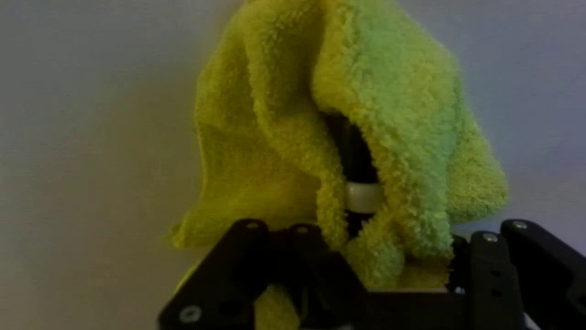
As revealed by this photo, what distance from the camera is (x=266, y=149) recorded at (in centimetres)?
15.8

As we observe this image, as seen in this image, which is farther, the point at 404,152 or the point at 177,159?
the point at 177,159

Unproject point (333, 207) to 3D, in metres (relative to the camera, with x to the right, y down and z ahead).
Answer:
(0.016, 0.017, 0.136)

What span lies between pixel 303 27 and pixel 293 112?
0.032 metres

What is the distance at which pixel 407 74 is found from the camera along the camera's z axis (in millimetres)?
132

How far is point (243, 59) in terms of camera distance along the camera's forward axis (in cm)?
14.7

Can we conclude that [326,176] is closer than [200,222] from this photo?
Yes

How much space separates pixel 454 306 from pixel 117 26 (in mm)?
185

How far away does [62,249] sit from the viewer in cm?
19.3

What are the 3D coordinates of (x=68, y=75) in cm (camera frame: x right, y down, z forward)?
(-11.6, -4.7, 17.4)

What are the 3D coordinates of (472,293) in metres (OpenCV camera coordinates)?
(0.045, 0.032, 0.085)

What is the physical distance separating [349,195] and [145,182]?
4.49 inches

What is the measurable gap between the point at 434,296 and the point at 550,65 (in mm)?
140

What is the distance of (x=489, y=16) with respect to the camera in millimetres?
160

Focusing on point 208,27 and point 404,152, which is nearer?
point 404,152

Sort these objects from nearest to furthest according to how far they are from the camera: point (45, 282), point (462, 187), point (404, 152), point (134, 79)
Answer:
point (404, 152)
point (462, 187)
point (134, 79)
point (45, 282)

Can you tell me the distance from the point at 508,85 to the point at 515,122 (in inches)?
0.74

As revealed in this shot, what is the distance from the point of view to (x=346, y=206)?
5.36 inches

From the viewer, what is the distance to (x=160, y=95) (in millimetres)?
173

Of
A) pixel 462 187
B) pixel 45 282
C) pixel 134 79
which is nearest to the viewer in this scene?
pixel 462 187

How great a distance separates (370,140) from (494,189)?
73 mm

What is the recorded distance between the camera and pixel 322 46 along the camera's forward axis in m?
0.131

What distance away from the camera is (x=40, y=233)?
19.2 centimetres
